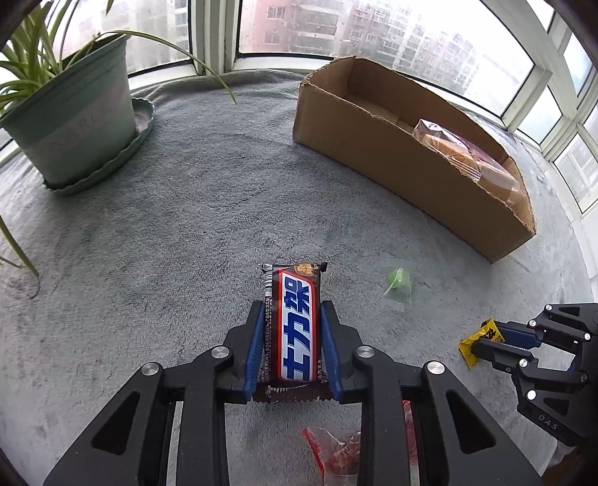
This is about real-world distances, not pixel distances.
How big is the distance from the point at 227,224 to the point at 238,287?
46 millimetres

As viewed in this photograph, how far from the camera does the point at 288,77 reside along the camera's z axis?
11.01 inches

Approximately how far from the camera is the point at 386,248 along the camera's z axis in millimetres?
169

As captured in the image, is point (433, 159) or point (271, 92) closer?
point (433, 159)

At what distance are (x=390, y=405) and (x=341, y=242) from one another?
122 mm

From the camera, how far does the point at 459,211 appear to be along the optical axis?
0.553 feet

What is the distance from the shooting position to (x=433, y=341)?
140mm

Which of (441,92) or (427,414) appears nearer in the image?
(427,414)

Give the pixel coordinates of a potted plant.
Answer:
(68, 119)

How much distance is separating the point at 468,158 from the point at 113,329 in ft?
0.94

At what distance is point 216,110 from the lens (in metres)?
0.22

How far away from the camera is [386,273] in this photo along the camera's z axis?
0.522 ft

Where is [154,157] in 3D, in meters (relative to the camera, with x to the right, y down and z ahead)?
(-0.131, -0.079, 0.176)

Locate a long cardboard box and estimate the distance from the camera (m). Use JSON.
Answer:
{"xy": [393, 161], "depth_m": 0.171}

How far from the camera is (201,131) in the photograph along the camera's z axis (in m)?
0.20

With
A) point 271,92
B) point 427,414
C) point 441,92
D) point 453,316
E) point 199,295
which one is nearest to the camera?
point 427,414

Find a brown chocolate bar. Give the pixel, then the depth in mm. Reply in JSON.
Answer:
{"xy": [293, 322], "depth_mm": 106}

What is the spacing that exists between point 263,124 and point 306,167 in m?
0.07

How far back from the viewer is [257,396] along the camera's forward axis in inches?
3.80

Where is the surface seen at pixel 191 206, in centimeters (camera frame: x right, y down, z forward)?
(-7.9, -2.7, 15.8)
